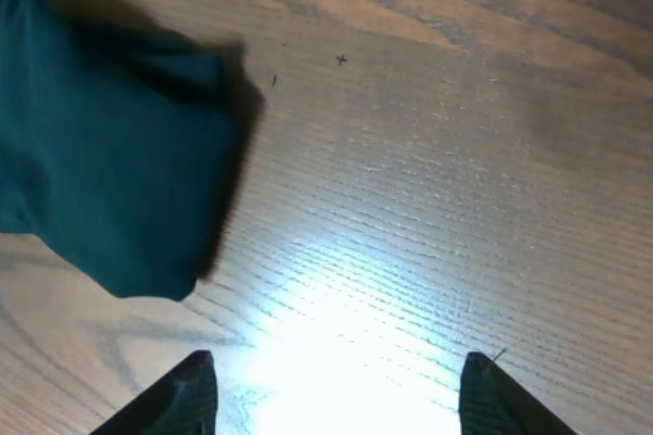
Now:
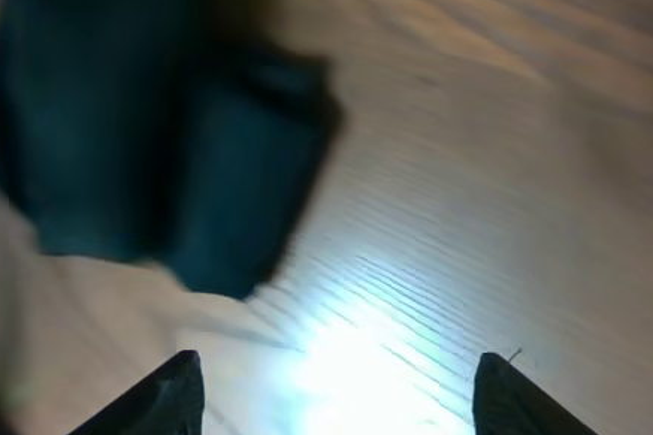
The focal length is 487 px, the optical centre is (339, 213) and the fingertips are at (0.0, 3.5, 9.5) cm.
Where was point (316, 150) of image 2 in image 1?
[237, 140]
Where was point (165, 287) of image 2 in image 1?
[100, 296]
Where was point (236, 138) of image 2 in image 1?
[149, 134]
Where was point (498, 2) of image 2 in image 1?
out of view
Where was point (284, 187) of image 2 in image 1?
[207, 180]
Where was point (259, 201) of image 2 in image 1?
[183, 196]
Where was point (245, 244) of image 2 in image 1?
[175, 242]
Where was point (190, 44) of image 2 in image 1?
[83, 40]
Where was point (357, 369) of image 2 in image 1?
[309, 357]
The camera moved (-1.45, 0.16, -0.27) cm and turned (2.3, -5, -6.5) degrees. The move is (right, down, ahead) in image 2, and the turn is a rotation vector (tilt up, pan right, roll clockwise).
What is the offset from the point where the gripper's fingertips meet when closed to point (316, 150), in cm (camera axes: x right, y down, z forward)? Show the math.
Same point in image 1: (237, 140)
Lens distortion: small
With the camera's turn undone = (237, 140) rotated by (-2.3, 5, 6.5) degrees = (289, 152)
Disparity in x = 289 - 316 = -27 px
Pixels from centre = 289 - 339 = -50 px
Depth = (focal length × move right - pixels from centre × move ahead) / disparity = (487 × (-1.45) - (-50) × (-0.27)) / (-27) = (-706.15 - 13.5) / (-27) = -719.65 / (-27) = 26.7 cm
Right of the camera = (x - centre x) × depth / focal length = (316 - 339) × 26.7 / 487 = -1.3 cm
Down from the camera = (y - centre y) × depth / focal length = (150 - 213) × 26.7 / 487 = -3.5 cm
From the fingertips = (right, down, depth) - fingertips = (-1.3, -3.5, 26.7) - (0.0, 3.5, 9.5) = (-1.3, -7.0, 17.2) cm
Between the fingers? no
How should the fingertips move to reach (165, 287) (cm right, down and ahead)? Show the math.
Same point in image 1: (100, 296)
Lens distortion: small
With the camera's turn undone = (100, 296) rotated by (-2.3, 5, 6.5) degrees = (141, 288)
Disparity in x = 141 - 165 = -24 px
Pixels from centre = 141 - 339 = -198 px
Depth = (focal length × move right - pixels from centre × move ahead) / disparity = (487 × (-1.45) - (-198) × (-0.27)) / (-24) = (-706.15 - 53.46) / (-24) = -759.61 / (-24) = 31.7 cm
Right of the camera = (x - centre x) × depth / focal length = (165 - 339) × 31.7 / 487 = -11.3 cm
Down from the camera = (y - centre y) × depth / focal length = (287 - 213) × 31.7 / 487 = 4.8 cm
From the fingertips = (right, down, depth) - fingertips = (-11.3, 4.8, 31.7) - (0.0, 3.5, 9.5) = (-11.3, 1.3, 22.2) cm
Between the fingers? no
